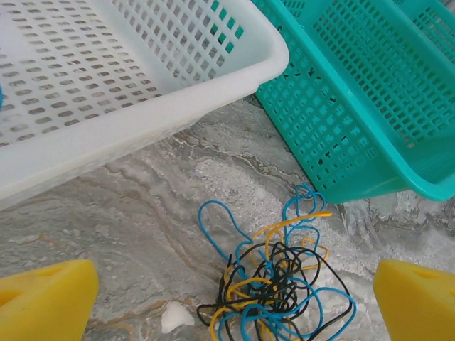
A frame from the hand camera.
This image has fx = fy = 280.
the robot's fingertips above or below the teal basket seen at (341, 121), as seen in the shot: below
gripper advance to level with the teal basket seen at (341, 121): 153 millimetres
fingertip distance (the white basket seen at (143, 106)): 80 millimetres
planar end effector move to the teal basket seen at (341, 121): 87 millimetres to the right; 11 millimetres up
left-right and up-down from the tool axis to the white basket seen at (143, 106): 40 millimetres to the left; 45 millimetres up
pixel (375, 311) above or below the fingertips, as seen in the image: below
